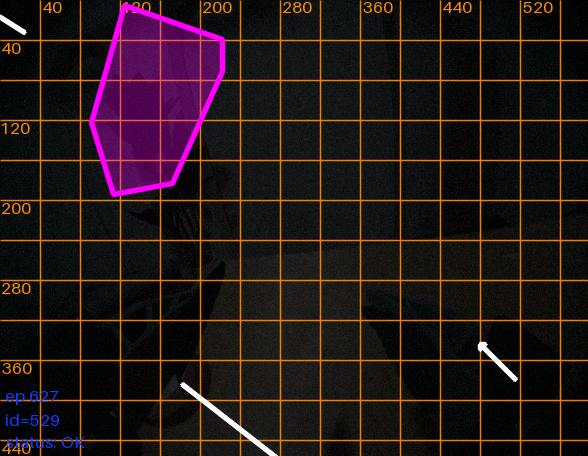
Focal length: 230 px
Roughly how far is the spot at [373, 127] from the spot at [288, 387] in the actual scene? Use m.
Somewhere around 1.44 m.

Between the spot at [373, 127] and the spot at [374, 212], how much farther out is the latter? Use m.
By about 0.24 m.

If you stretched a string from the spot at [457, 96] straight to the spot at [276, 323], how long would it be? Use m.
Best guess: 1.90 m.

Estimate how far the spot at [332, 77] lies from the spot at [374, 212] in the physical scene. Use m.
The distance is about 0.91 m.

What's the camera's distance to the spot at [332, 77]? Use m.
1.22 m.

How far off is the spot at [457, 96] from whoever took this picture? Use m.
Estimated at 1.35 m.

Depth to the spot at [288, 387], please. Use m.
I'd estimate 0.26 m.

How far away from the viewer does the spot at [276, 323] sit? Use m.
That's 0.36 m.

